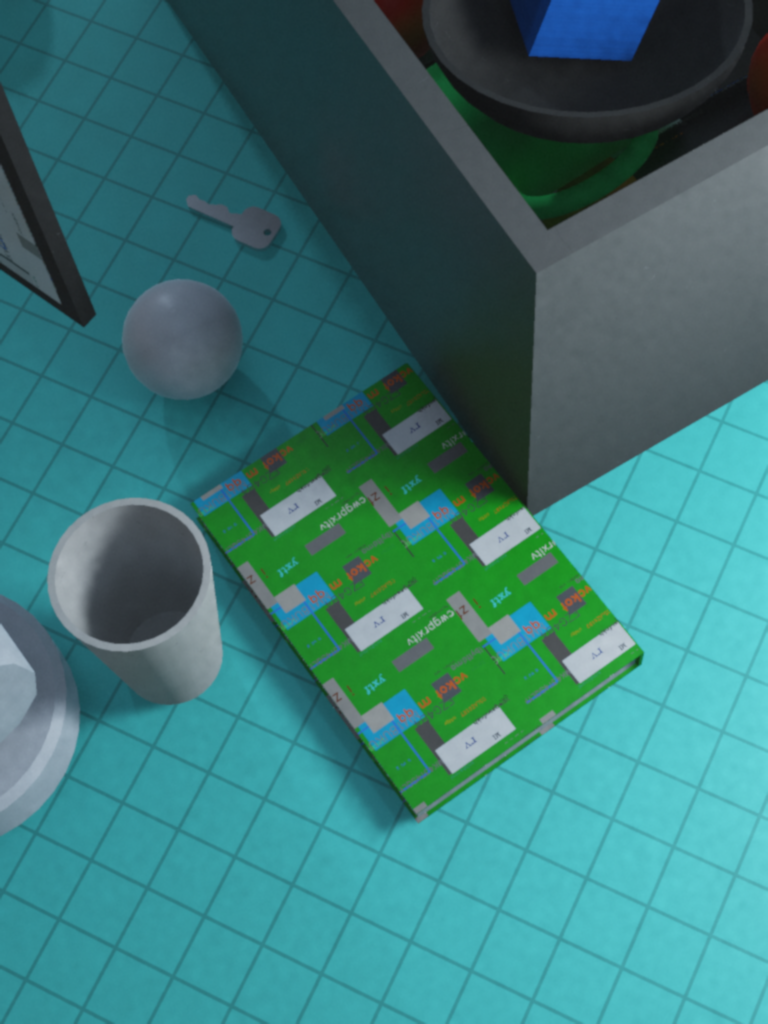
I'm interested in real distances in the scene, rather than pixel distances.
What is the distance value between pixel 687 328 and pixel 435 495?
5.65 inches

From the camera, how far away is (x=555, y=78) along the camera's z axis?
2.466 ft

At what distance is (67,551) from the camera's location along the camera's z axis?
72.6cm

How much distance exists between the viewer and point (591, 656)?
0.780 meters

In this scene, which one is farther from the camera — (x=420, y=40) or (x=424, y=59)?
(x=424, y=59)

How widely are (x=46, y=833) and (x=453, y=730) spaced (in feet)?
0.604

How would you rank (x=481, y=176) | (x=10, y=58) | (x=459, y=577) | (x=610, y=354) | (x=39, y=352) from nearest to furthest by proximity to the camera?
(x=481, y=176) → (x=610, y=354) → (x=459, y=577) → (x=39, y=352) → (x=10, y=58)

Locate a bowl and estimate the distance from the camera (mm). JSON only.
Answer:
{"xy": [583, 83], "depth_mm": 749}

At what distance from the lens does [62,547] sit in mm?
722

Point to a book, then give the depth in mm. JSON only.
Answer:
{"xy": [416, 590], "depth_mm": 796}

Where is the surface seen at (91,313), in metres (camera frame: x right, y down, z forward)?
(-0.123, -0.084, 0.751)

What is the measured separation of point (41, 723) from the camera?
76.4cm

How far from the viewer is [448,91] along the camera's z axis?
0.776 m

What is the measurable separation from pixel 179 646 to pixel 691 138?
333 mm

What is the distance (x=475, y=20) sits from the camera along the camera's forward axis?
0.760 m

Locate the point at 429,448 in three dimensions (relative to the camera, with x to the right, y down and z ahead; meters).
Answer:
(0.021, -0.029, 0.824)

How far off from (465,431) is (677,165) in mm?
234

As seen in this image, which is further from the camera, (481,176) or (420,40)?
(420,40)

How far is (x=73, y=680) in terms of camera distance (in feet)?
2.623
